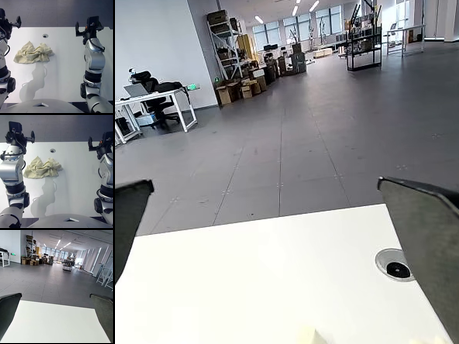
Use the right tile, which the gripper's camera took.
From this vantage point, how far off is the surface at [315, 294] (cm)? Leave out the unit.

34.9

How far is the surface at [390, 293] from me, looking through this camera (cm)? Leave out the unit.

33.1

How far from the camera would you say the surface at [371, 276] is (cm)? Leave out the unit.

36.1

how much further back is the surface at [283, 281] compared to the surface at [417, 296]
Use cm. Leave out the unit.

6.1

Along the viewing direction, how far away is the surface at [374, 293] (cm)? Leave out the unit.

33.4

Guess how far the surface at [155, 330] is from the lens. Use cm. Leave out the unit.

34.4

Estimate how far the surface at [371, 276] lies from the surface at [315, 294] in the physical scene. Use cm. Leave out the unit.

9.2

